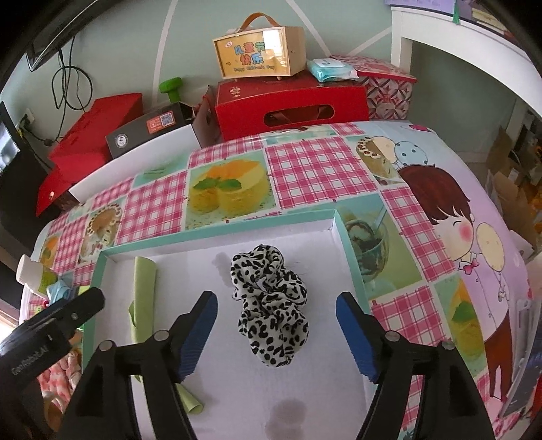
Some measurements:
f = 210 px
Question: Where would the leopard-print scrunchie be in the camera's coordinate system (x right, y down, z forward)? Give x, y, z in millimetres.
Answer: -2, 39, 149

